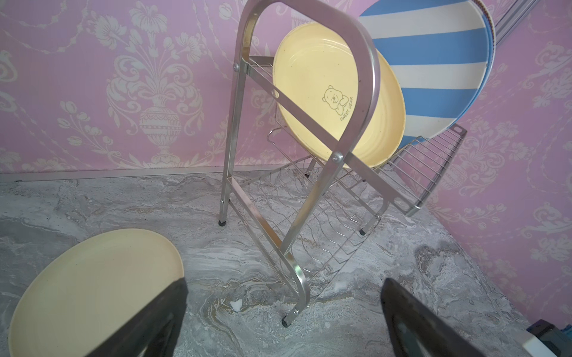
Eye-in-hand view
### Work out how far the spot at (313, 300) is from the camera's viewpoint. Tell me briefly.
Roughly 40.8 centimetres.

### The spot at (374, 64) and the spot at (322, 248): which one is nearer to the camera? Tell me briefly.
The spot at (374, 64) is in front.

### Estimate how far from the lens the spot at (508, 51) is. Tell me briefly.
That's 58.4 centimetres.

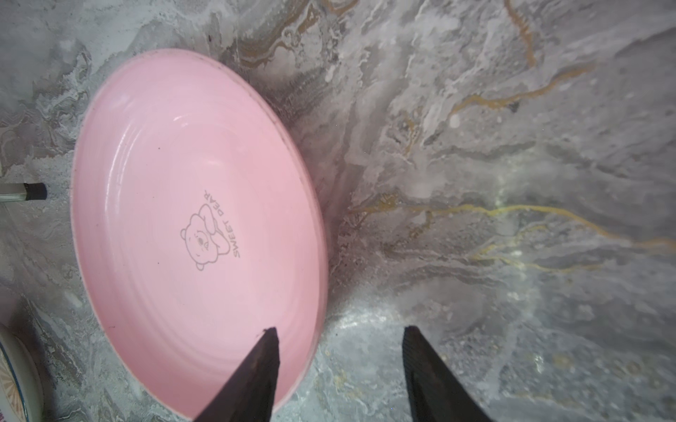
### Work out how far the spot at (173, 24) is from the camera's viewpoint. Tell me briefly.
Roughly 15.3 centimetres.

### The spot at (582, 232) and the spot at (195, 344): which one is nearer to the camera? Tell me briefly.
The spot at (582, 232) is in front.

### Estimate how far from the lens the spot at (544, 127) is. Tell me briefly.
That's 9.1 centimetres.

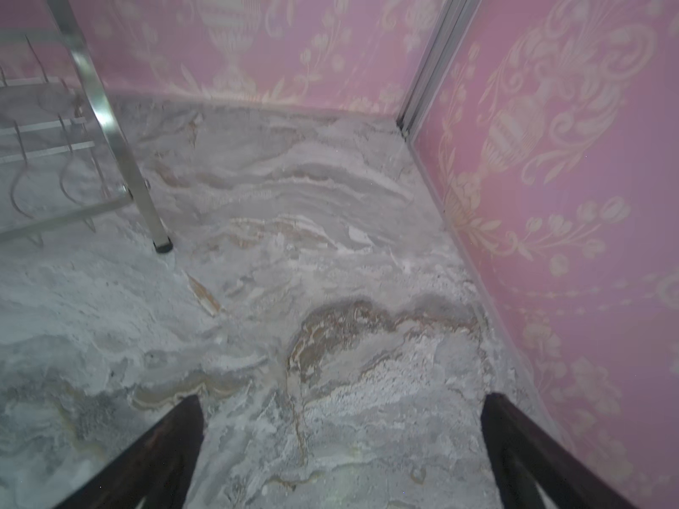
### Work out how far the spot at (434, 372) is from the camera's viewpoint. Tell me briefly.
Roughly 29.5 centimetres.

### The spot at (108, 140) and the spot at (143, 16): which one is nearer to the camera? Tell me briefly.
The spot at (108, 140) is in front.

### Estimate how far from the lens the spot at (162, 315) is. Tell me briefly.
That's 26.3 centimetres.

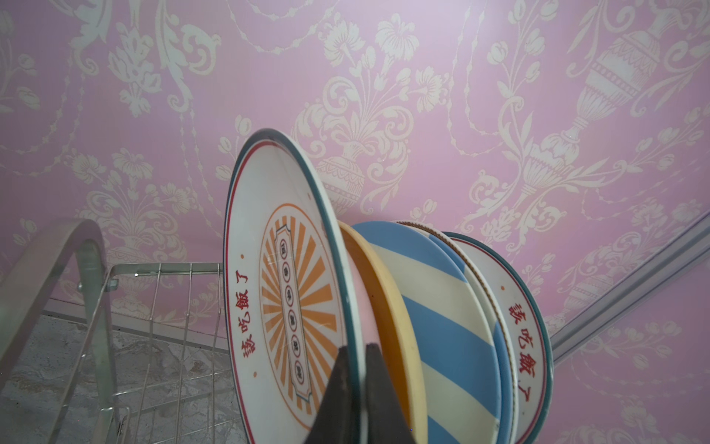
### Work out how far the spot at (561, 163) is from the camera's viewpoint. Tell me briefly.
Roughly 37.4 centimetres.

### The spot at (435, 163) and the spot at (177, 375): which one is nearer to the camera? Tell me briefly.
The spot at (435, 163) is in front.

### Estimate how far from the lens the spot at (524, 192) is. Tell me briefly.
That's 39.5 centimetres.

